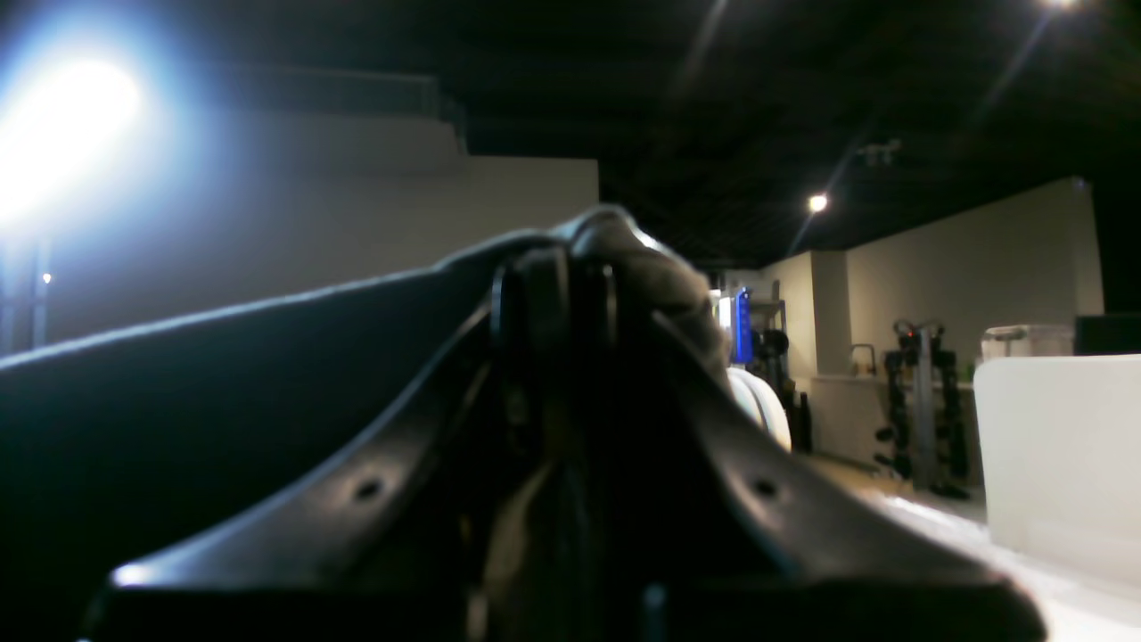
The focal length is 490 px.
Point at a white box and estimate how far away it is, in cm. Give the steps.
Pixel: (1056, 455)
Edge pixels: (1057, 357), (1057, 563)
Span in pixels = 563 - 357 = 206 px
True span ≈ 45.7 cm
Depth = focal length × true span / span in pixels = 490 × 45.7 / 206 = 108.7 cm
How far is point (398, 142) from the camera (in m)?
3.552
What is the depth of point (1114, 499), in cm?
99.2
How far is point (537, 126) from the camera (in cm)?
383.5
